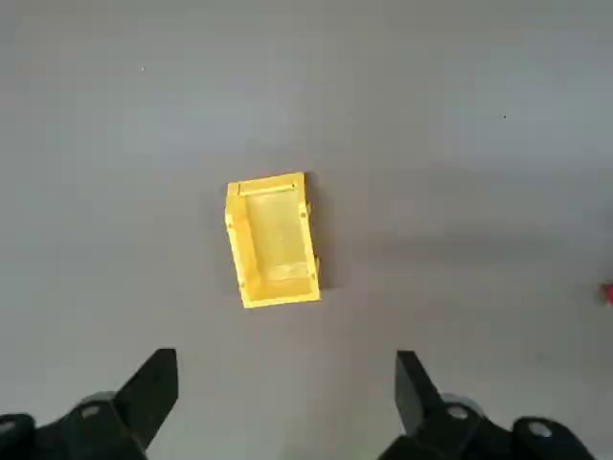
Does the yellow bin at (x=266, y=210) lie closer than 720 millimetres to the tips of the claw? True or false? True.
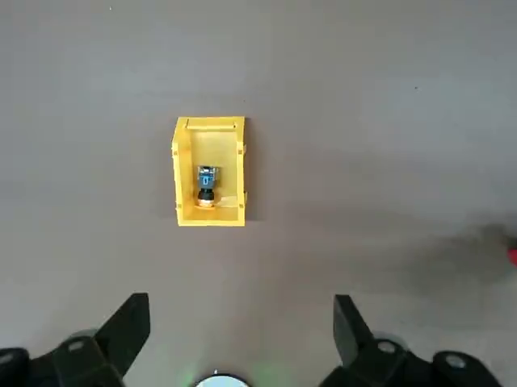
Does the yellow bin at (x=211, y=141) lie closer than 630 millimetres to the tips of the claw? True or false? True.
